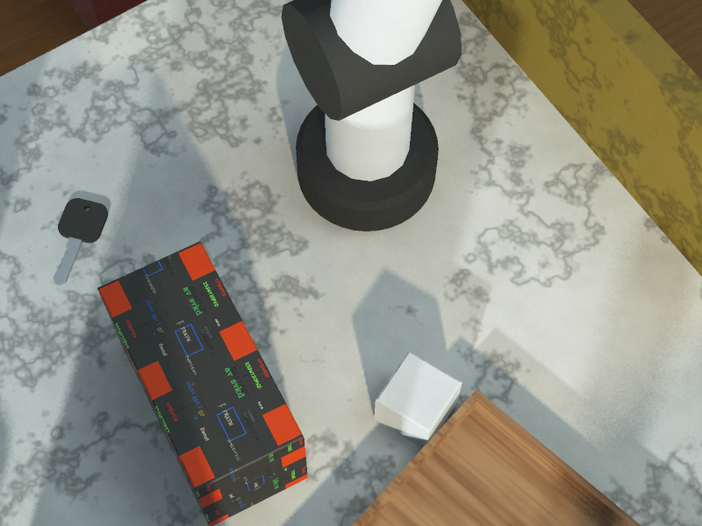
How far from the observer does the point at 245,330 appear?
2.224 feet

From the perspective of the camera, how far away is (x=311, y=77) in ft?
2.229

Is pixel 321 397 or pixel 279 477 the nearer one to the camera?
pixel 279 477

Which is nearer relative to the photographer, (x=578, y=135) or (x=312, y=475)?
(x=312, y=475)

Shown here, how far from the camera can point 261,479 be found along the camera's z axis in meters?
0.679

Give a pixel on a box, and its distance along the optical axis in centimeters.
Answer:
[206, 383], 66.5 centimeters

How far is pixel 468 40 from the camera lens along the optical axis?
850mm

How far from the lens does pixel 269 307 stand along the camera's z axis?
767 millimetres

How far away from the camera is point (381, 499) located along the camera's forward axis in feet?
2.279

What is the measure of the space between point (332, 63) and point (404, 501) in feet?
0.812

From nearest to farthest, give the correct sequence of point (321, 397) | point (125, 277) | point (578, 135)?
1. point (125, 277)
2. point (321, 397)
3. point (578, 135)

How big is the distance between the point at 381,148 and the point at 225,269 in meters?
0.125

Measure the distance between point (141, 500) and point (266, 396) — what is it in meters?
0.111

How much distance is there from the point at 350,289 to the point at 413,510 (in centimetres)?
14.0

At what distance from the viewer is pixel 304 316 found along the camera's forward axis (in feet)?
2.507

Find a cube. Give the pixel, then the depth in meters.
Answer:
(417, 400), 0.705 meters

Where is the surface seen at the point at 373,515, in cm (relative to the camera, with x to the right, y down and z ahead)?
(1.2, 13.8, 69.9)

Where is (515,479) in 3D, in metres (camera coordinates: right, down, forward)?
(0.092, 0.122, 0.719)

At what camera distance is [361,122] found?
705 mm
